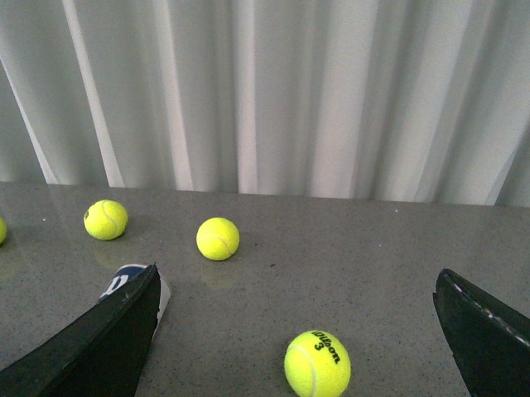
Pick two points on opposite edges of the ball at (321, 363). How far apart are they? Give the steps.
Physical size ≈ 6.7 cm
Opposite edges: (284, 363), (350, 363)
Apparent size = 350 - 284 = 66 px
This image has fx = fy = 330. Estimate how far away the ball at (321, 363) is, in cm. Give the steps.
Depth = focal length × physical size / apparent size = 330 × 6.7 / 66 = 33.5 cm
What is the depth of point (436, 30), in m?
0.561
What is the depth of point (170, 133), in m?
0.682
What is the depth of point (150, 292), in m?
0.092
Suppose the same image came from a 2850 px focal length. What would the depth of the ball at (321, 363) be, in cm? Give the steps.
Depth = focal length × physical size / apparent size = 2850 × 6.7 / 66 = 289.3 cm
